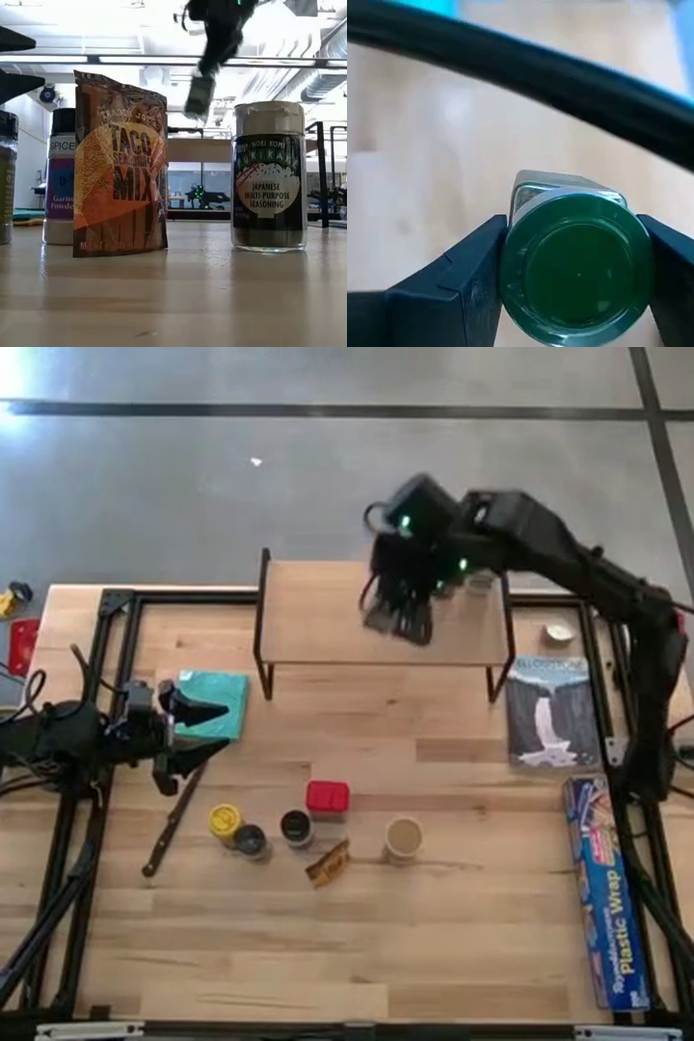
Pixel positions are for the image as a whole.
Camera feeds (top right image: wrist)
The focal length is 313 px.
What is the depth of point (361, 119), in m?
0.372
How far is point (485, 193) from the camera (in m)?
0.380
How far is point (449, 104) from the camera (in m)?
0.392
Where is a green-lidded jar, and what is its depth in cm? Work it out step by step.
Location: (576, 270)
Edges: (501, 253), (653, 271)
Apparent size = sqrt((653 - 501)^2 + (271 - 253)^2) = 153 px
Physical size ≈ 4.2 cm
Distance = focal length * physical size / apparent size = 313 * 4.2 / 153 = 8.6 cm
